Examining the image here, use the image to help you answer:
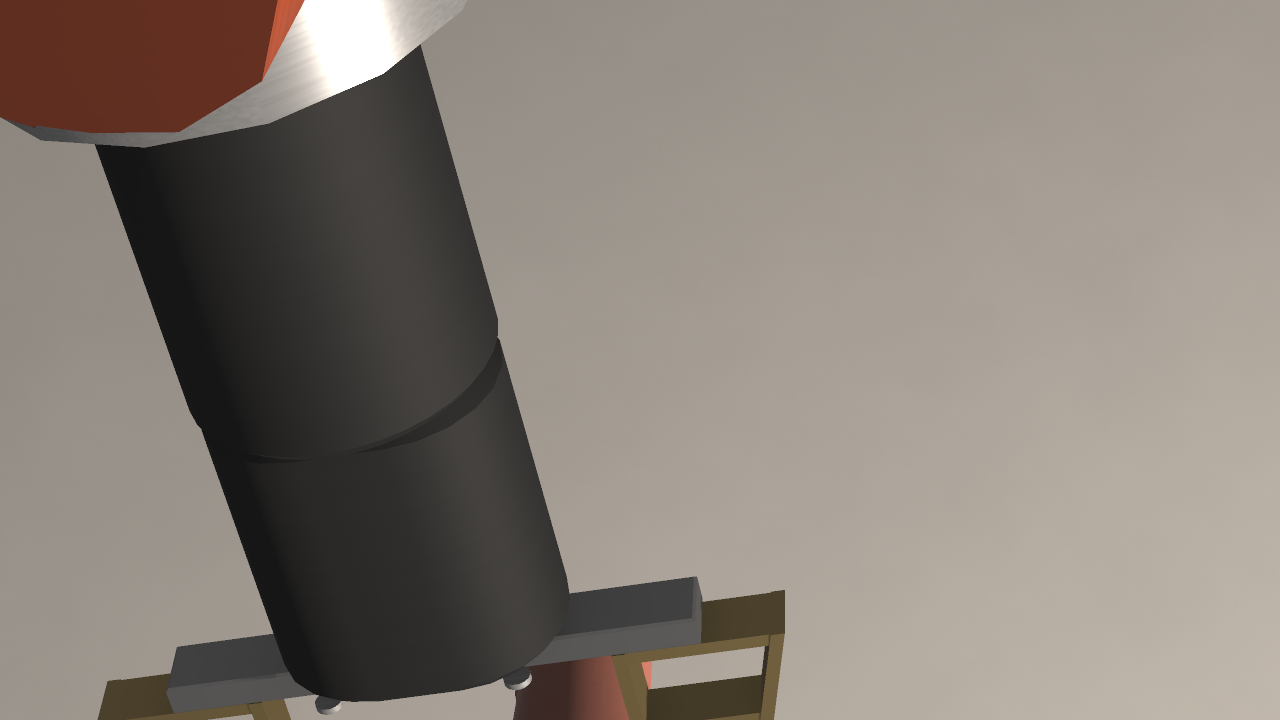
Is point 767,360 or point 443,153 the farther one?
point 767,360

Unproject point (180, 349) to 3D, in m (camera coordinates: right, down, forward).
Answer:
(-0.074, -0.002, 0.526)

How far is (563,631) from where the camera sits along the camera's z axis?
1.886ft

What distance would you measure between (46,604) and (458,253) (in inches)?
24.22

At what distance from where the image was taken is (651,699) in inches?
23.32

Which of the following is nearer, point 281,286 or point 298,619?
point 281,286

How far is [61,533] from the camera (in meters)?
1.122

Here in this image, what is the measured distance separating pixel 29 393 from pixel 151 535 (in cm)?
7.4

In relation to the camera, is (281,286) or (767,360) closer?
(281,286)

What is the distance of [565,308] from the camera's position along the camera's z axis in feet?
3.844

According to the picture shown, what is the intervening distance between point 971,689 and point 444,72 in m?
0.317

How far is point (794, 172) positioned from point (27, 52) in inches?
29.60

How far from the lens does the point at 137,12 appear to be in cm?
44.7

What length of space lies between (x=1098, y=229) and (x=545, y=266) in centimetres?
20.3

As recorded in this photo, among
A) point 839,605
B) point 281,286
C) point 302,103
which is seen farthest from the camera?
point 839,605

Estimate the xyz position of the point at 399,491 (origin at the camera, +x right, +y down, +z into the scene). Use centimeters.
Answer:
(-4.0, 2.2, 53.9)

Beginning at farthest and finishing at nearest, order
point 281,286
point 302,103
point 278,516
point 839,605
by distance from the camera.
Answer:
1. point 839,605
2. point 278,516
3. point 281,286
4. point 302,103

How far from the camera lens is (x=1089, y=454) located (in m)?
1.141

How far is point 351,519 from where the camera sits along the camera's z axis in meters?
0.542

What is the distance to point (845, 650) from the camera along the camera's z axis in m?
1.100

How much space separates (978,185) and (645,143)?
12.4 centimetres

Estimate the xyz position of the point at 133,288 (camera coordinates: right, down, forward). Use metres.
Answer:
(-0.183, -0.026, 1.175)

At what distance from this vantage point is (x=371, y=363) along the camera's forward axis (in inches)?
20.39
